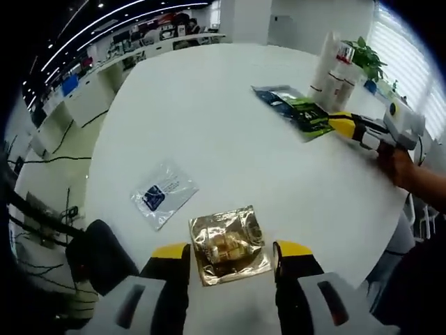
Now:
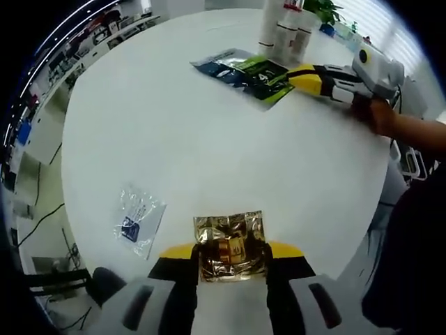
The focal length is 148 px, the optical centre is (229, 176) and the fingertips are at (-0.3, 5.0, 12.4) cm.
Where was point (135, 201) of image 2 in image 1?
[170, 175]
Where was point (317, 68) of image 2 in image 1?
[354, 116]
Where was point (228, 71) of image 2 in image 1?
[281, 103]
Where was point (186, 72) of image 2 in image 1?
[244, 93]
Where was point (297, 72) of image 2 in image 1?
[337, 116]
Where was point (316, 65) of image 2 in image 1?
[353, 114]
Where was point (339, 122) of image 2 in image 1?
[364, 168]
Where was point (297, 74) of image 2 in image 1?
[337, 117]
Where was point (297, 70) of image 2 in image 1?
[337, 114]
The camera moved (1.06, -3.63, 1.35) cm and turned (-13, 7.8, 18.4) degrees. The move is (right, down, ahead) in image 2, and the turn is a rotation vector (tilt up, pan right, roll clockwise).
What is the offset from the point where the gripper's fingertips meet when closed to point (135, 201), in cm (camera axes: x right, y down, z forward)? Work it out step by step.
In image 1: (170, 175)
Lens distortion: too large to triangulate
Depth ~ 13.2 cm
Right of the camera ~ -9.9 cm
Down from the camera ~ 2.6 cm
From the fingertips = (right, down, depth) - fingertips = (-9.9, 2.6, 13.2) - (-0.3, 5.0, 12.4) = (-9.6, -2.4, 0.8) cm
If I closed now, would that point be between the fingertips? no
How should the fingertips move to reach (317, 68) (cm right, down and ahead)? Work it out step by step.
In image 1: (354, 116)
Lens distortion: large, but it has little effect on this depth
With the camera's turn undone = (354, 116) rotated by (13, -7.8, -18.4) degrees = (308, 43)
Shift in y = 43 - 68 = -25 px
Pixels from centre = 43 - 176 = -133 px
Depth = (focal length * move down - pixels from centre * move ahead) / shift = (148 * (-3.63) - (-133) * 1.35) / (-25) = (-537.24 - (-179.55)) / (-25) = -357.69 / (-25) = 14.3 cm
Right of the camera ~ 13.0 cm
Down from the camera ~ -15.9 cm
From the fingertips = (right, down, depth) - fingertips = (13.0, -15.9, 14.3) - (-0.3, 5.0, 12.4) = (13.3, -20.9, 1.9) cm
If I closed now, would that point be between the fingertips? no
